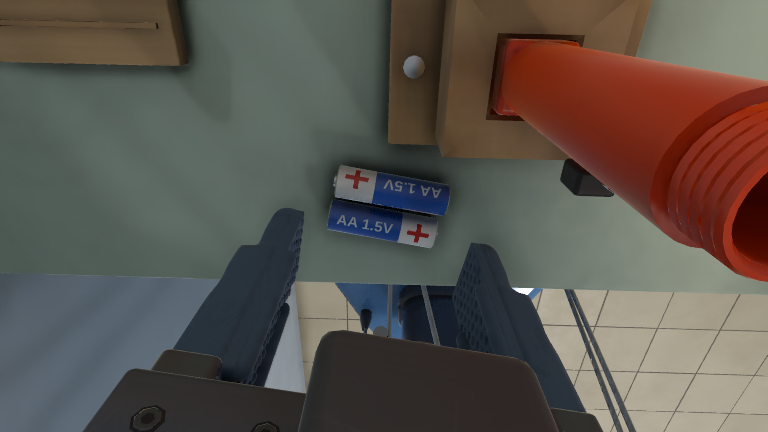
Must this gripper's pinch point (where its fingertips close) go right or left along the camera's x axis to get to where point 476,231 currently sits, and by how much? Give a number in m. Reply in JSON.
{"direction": "right", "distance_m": 0.045}

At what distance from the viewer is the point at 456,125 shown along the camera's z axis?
129 millimetres

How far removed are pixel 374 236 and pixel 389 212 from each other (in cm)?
1.3

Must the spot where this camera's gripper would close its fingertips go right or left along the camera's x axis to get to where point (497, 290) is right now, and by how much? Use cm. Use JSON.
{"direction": "right", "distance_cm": 3.8}

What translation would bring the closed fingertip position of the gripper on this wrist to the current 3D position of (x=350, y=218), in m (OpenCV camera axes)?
(-0.014, -0.015, 0.015)

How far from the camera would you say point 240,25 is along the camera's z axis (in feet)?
0.490

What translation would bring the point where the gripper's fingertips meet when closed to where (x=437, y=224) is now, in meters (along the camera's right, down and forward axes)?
(0.025, -0.012, 0.019)

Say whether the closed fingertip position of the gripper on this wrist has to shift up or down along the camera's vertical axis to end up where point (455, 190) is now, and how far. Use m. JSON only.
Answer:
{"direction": "up", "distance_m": 0.028}

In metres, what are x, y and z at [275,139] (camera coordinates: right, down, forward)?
(-0.047, -0.033, 0.170)

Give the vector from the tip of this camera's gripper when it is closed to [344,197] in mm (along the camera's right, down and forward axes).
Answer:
(-16, -24, 11)

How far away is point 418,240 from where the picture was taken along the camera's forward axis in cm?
17.6

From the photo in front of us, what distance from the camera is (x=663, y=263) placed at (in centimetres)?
19.5

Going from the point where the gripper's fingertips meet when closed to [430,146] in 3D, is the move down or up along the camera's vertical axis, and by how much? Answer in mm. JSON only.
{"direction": "up", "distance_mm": 46}

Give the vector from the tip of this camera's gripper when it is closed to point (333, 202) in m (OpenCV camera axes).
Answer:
(-0.022, -0.022, 0.017)

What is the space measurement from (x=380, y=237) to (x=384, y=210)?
0.012 metres

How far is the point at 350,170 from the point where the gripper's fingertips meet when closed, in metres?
0.039

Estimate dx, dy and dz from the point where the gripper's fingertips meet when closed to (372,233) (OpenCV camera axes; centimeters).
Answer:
(-0.4, -0.8, 1.7)

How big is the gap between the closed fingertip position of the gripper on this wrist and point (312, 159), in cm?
5.4

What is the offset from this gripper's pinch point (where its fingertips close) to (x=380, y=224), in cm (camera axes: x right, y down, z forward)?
(-0.1, -1.2, 1.6)

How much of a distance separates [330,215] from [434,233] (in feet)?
0.154
